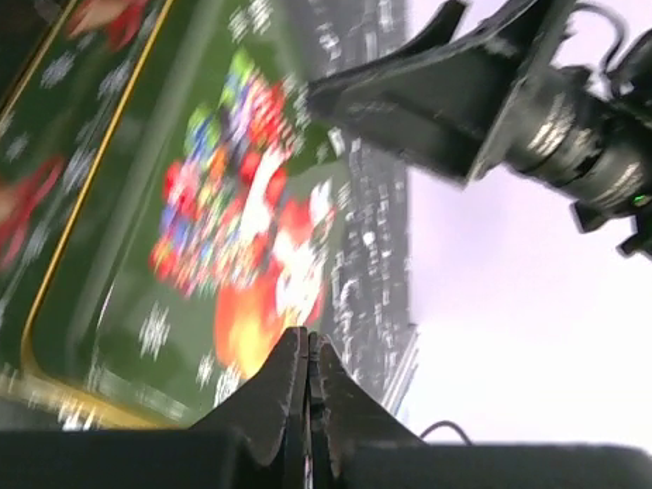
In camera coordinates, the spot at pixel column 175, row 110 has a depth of 0.16 metres.
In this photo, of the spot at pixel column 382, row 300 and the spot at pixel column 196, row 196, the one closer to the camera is the spot at pixel column 196, row 196.
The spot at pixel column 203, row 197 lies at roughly 0.18 metres from the camera.
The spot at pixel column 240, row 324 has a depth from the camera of 0.21 metres.
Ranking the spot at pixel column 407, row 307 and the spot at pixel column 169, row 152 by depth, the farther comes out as the spot at pixel column 407, row 307.
